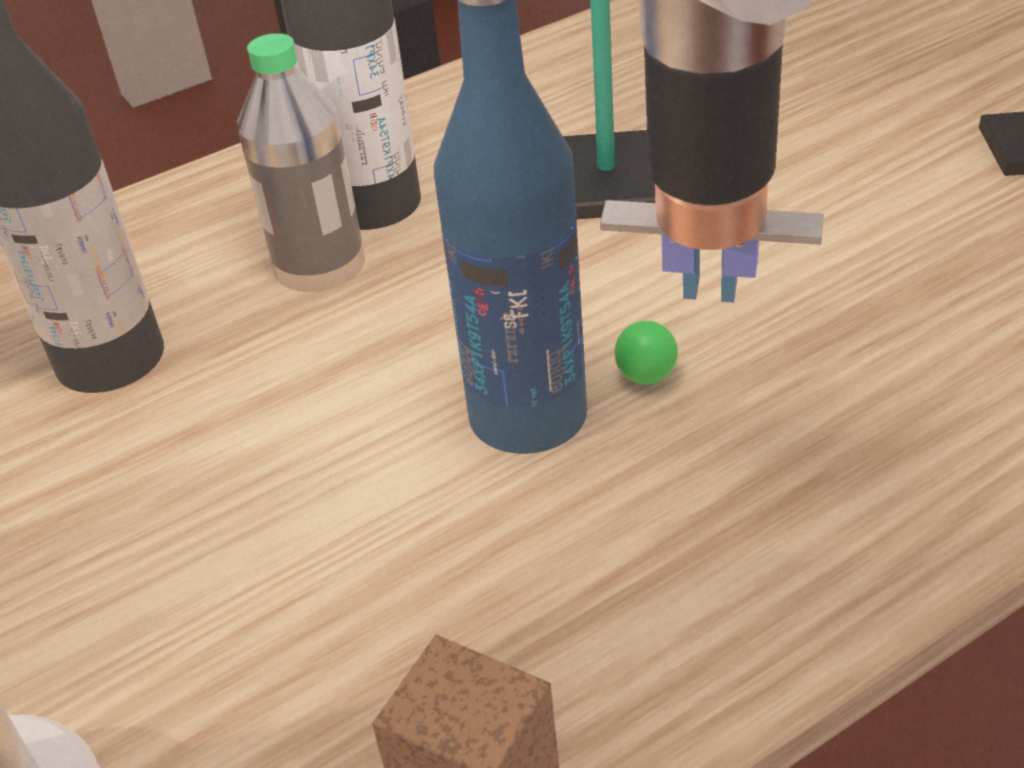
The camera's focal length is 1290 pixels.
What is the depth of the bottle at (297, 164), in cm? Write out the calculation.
Actual size ≈ 18.3 cm
Endpoints: (265, 35), (329, 288)
Size in the image = √((329 − 265)² + (288 − 35)²) = 261 px
Depth = focal length × actual size ÷ size in the image = 1290 × 18.3 ÷ 261 = 90.4 cm
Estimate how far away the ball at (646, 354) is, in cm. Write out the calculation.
Actual size ≈ 4.0 cm
Endpoints: (646, 320), (646, 383)
Size in the image = 383 − 320 = 63 px
Depth = focal length × actual size ÷ size in the image = 1290 × 4.0 ÷ 63 = 81.9 cm
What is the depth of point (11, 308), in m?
0.951
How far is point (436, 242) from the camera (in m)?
0.969
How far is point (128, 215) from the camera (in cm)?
103.0
